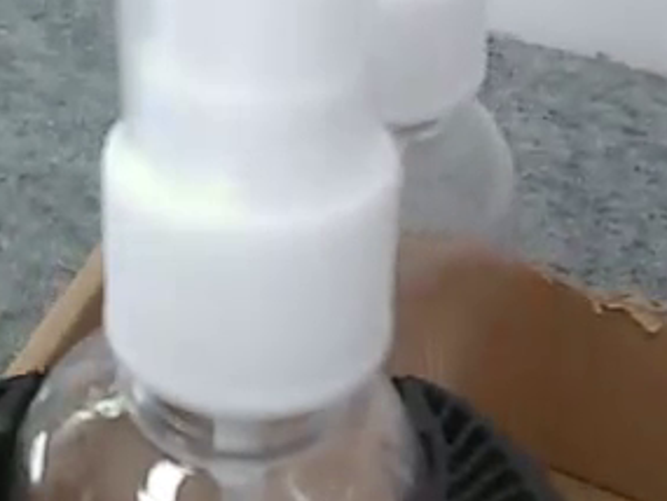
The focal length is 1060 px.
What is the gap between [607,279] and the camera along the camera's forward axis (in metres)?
0.263

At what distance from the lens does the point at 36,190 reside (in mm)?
264

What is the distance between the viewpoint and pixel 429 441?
0.380 feet

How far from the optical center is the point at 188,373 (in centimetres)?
9.1

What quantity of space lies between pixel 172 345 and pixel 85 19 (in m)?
0.237

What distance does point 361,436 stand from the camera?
0.349 ft

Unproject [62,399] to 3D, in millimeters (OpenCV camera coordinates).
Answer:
(-28, 16, 110)

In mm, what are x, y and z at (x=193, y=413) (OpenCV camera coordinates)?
(-13, 15, 95)

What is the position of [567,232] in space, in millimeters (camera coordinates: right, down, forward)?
(57, -5, 273)

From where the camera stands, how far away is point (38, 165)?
0.883 feet

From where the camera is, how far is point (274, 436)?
9.8 centimetres

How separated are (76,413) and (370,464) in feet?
0.098

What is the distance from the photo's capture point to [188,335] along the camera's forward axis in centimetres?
8.8

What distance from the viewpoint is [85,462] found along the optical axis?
103 millimetres
